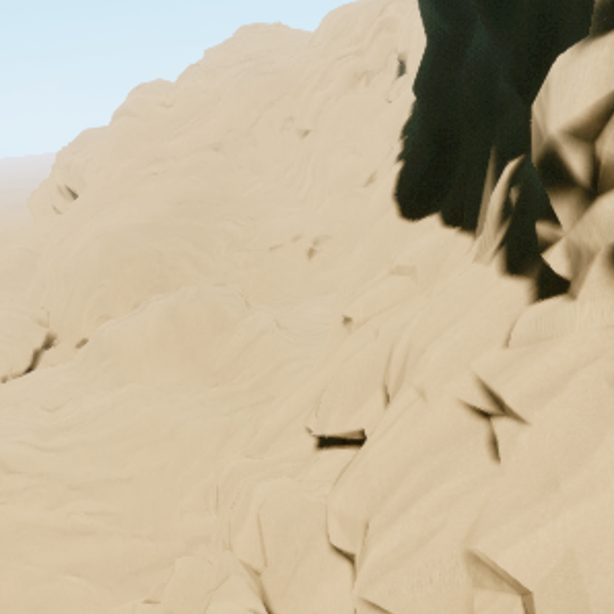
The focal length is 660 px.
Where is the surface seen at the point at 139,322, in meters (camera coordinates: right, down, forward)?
(-7.78, 0.71, 29.18)

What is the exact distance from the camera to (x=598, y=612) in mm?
4695

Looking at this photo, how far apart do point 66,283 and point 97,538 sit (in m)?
16.3

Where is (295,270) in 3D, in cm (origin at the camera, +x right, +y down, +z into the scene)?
(-91, -198, 3677)

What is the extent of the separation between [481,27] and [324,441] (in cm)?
695

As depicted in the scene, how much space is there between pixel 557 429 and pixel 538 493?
23.7 inches

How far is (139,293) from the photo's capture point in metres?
35.3

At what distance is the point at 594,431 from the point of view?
5893mm

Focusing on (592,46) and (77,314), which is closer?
(592,46)

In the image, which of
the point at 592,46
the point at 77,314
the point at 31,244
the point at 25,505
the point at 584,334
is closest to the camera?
the point at 592,46

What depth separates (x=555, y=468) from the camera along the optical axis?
5.89 m

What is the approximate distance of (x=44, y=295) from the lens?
1474 inches

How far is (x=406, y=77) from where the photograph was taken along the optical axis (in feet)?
60.5

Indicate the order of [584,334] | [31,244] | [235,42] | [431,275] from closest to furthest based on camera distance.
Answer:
[584,334]
[431,275]
[31,244]
[235,42]

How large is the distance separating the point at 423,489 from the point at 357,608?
4.34ft

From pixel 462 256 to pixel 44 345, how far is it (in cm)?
2825

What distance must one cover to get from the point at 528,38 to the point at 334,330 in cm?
657

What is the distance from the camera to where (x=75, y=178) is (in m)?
47.8

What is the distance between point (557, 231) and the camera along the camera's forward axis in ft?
23.4

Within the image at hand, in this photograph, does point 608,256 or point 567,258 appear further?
point 567,258

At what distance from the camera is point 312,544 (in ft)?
28.9

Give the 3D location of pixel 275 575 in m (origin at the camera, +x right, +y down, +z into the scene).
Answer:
(-0.51, 3.71, 9.15)
